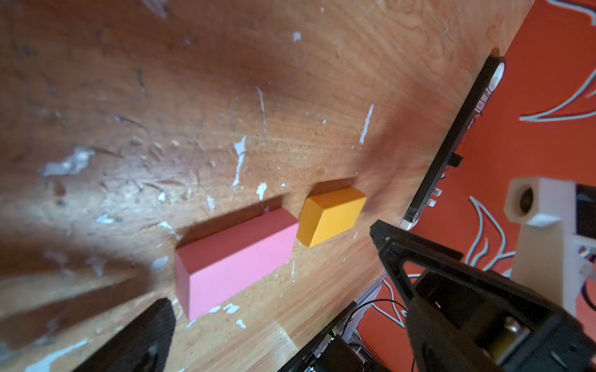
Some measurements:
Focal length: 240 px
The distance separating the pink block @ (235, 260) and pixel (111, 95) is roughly 7.2 cm.
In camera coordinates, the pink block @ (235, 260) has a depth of 10.3 cm.
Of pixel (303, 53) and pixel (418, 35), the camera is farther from pixel (418, 35).
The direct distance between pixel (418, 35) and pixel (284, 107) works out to 12.0 cm.
